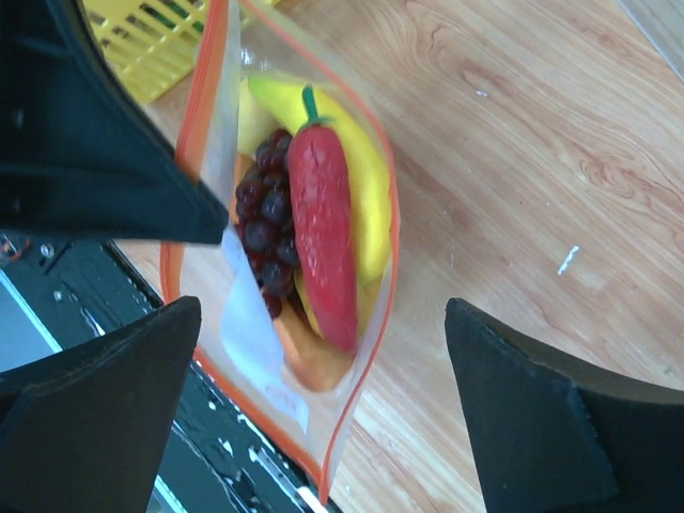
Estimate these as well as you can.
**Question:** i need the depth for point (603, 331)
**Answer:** Approx. 32.4 centimeters.

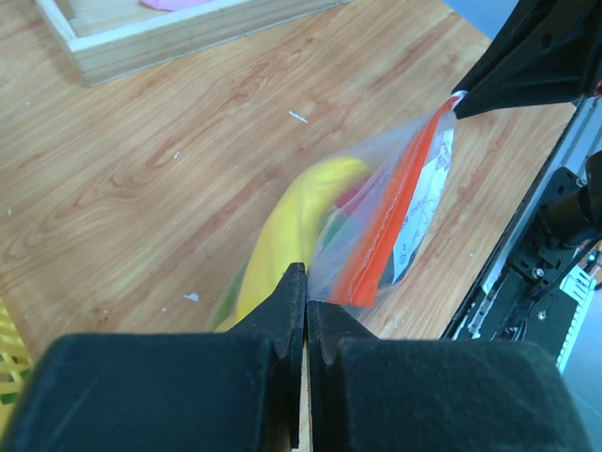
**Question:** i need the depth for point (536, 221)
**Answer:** Approx. 48.1 centimeters.

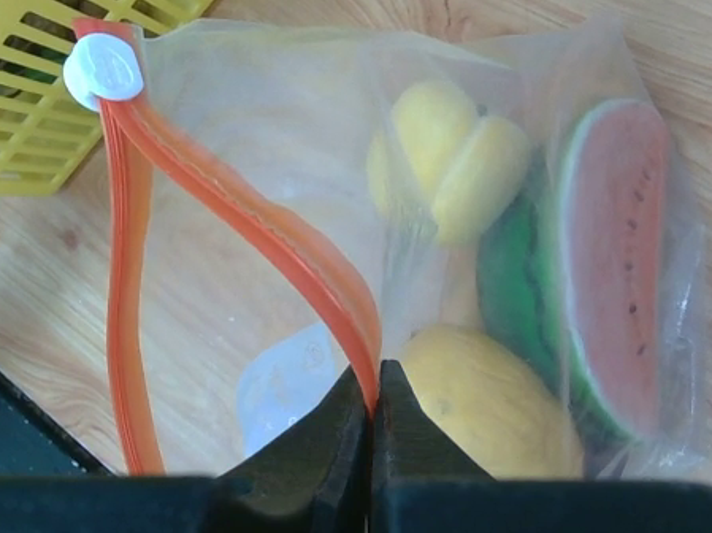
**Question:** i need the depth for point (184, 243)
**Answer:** Approx. 40.8 centimeters.

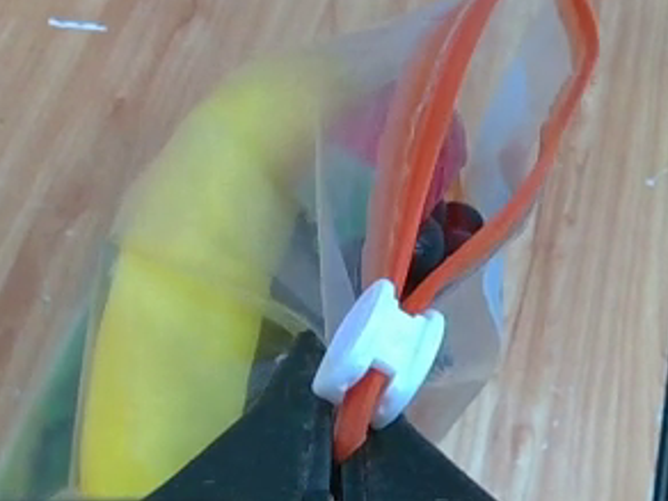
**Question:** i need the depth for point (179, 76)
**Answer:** Approx. 40.5 centimeters.

